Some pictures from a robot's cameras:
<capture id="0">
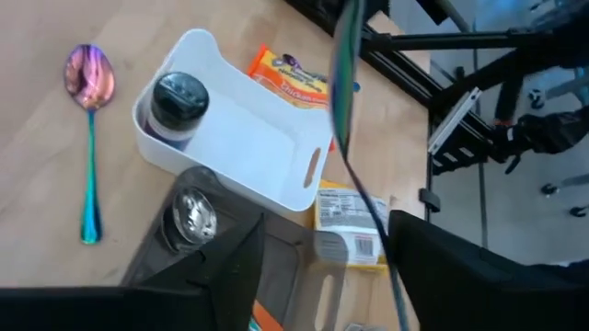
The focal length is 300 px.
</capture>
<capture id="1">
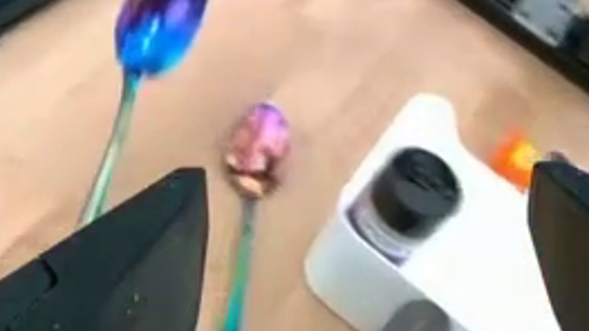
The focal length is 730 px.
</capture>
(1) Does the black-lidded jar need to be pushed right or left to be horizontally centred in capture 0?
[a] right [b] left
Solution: [a]
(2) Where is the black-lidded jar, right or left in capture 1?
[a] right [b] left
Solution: [a]
